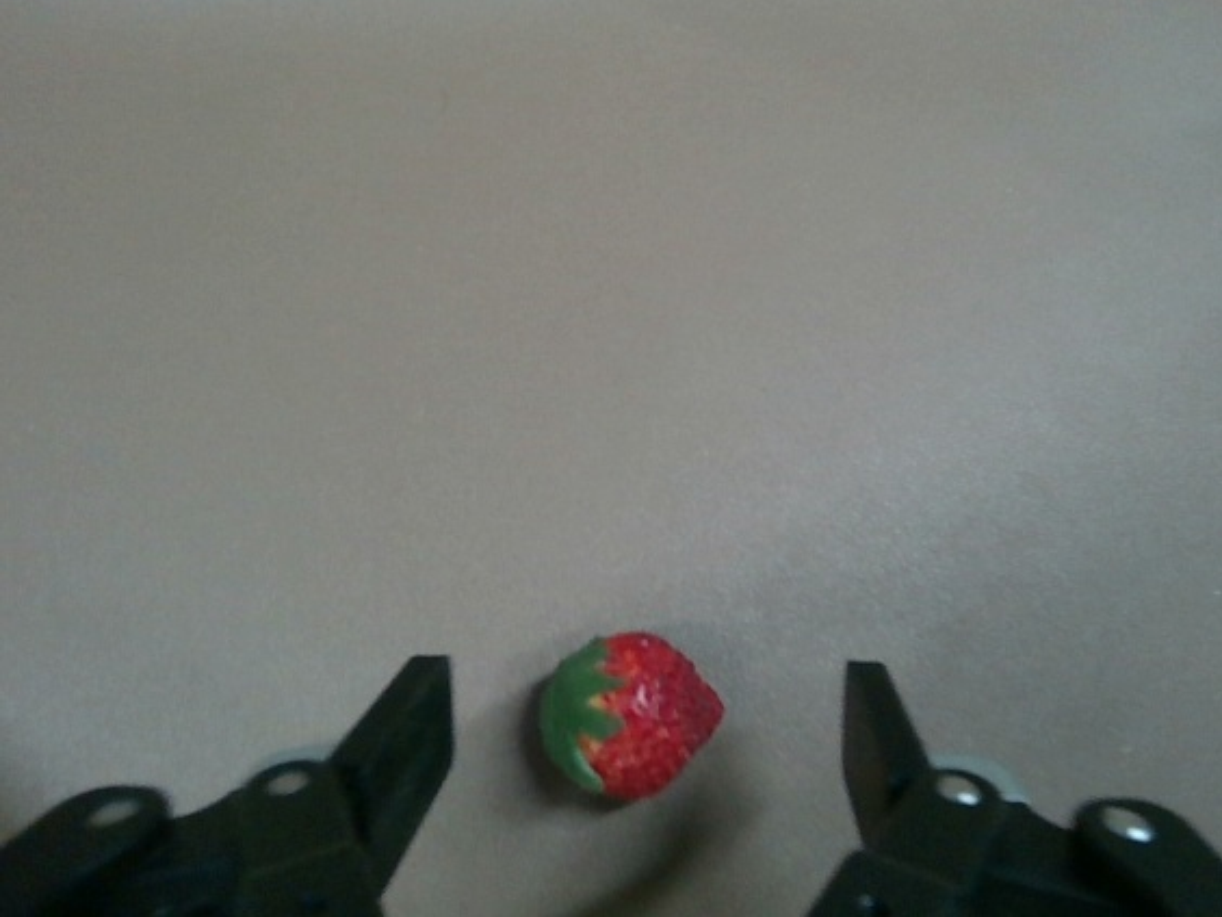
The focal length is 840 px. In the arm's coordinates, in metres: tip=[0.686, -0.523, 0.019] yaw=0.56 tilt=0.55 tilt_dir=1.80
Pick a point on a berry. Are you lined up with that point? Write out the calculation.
Berry: at (631, 714)
Spot straight below the gripper: (647, 723)
Error right in the image ≈ -0.004 m
Error up in the image ≈ 0.001 m
Image right, in the arm's axes = (cos(yaw), sin(yaw)) = (cos(0.56), sin(0.56)) = (0.847, 0.531)
Image up, in the arm's axes = (-sin(yaw), cos(yaw)) = (-0.531, 0.847)
Move = error right * image right + error up * image up = -0.004 * (0.847, 0.531) + 0.001 * (-0.531, 0.847) = (-0.004, -0.001) m
Target = tip + move = (0.686, -0.523) + (-0.004, -0.001) = (0.682, -0.524) m
Length of the move = sqrt((-0.004)^2 + (-0.001)^2) = 0.004 m
Lined up (within 0.02 m)? 0.004 < 0.02, so yes
